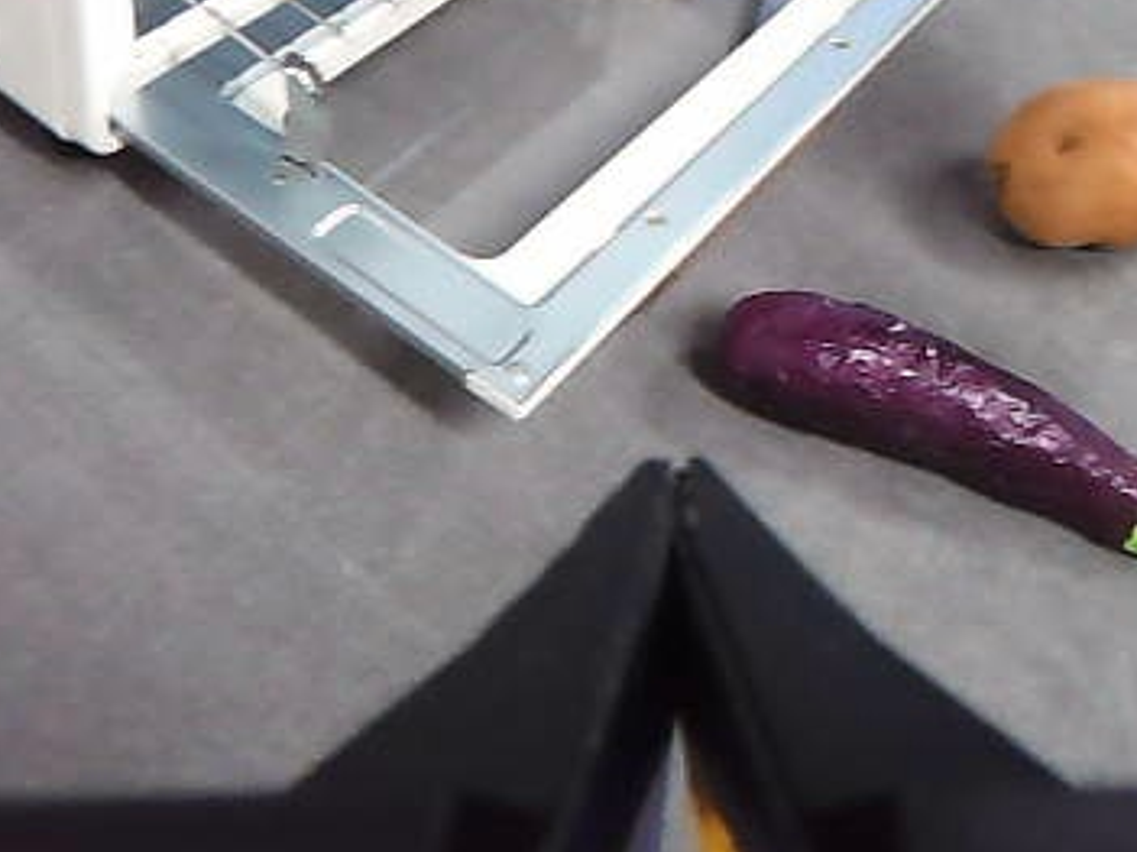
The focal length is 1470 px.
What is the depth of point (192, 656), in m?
0.39
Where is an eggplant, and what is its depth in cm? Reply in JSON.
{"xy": [837, 370], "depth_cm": 46.0}
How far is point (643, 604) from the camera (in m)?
0.10
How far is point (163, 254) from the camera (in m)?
0.47
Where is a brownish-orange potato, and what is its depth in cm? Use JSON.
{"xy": [1119, 163], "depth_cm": 52.6}
